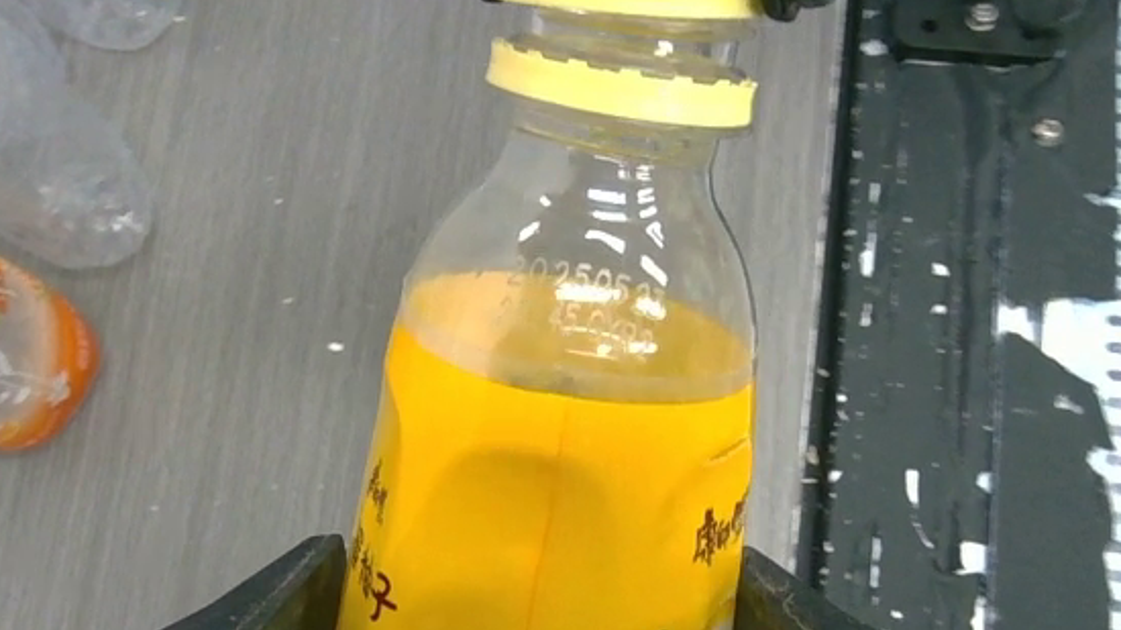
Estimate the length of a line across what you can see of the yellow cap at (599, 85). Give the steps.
Physical size ≈ 2.9 cm
Endpoints: (490, 67), (750, 110)
Apparent size = sqrt((750 - 490)^2 + (110 - 67)^2) = 264 px
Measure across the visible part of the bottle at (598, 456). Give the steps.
Physical size ≈ 4.7 cm
Endpoints: (377, 426), (749, 477)
Apparent size = sqrt((749 - 377)^2 + (477 - 426)^2) = 375 px
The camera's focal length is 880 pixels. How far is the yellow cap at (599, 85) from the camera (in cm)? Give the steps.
Distance = focal length * physical size / apparent size = 880 * 2.9 / 264 = 9.7 cm
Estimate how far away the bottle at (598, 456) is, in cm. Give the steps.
Distance = focal length * physical size / apparent size = 880 * 4.7 / 375 = 11.0 cm
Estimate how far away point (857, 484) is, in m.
0.336
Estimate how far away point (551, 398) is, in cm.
9.7
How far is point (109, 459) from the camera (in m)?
0.355
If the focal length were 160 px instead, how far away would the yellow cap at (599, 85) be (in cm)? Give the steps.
Distance = focal length * physical size / apparent size = 160 * 2.9 / 264 = 1.8 cm
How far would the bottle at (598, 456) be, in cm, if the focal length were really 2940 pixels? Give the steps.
Distance = focal length * physical size / apparent size = 2940 * 4.7 / 375 = 36.8 cm
